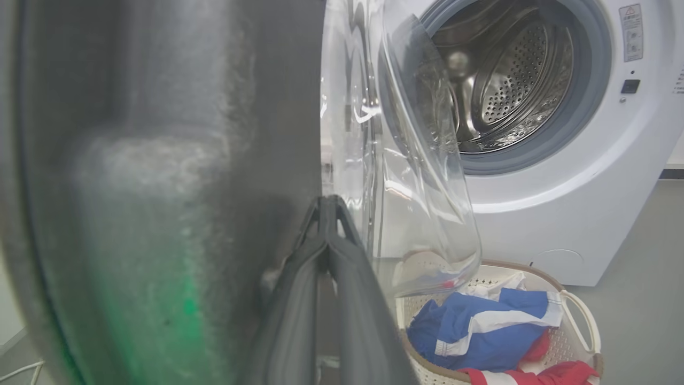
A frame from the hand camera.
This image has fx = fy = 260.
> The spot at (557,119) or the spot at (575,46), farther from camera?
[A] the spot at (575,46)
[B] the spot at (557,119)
[B] the spot at (557,119)
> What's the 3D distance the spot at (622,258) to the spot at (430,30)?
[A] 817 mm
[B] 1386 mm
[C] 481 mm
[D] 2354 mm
[A] 817 mm
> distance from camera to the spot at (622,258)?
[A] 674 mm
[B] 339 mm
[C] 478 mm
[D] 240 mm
[A] 674 mm
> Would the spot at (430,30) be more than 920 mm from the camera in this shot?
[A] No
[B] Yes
[A] No
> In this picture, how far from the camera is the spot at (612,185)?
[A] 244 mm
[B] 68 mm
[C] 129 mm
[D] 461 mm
[D] 461 mm
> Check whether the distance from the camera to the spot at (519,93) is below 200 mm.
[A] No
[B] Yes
[A] No
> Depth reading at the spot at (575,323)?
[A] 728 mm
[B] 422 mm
[B] 422 mm
